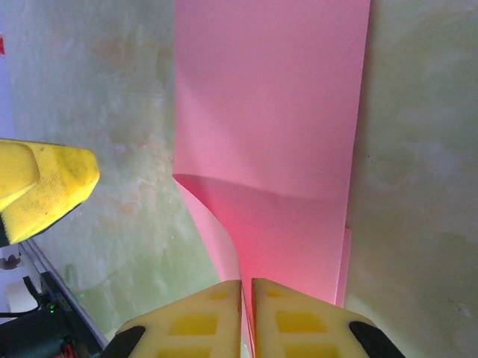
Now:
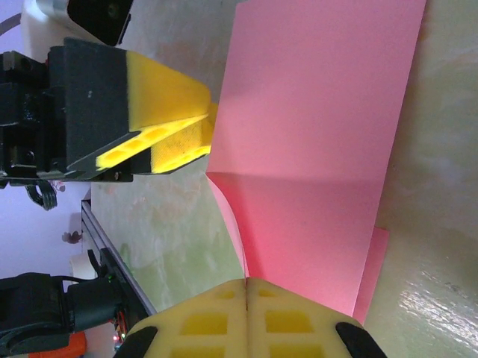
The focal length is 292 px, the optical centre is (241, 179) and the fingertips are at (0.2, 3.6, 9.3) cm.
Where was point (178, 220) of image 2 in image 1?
[120, 236]
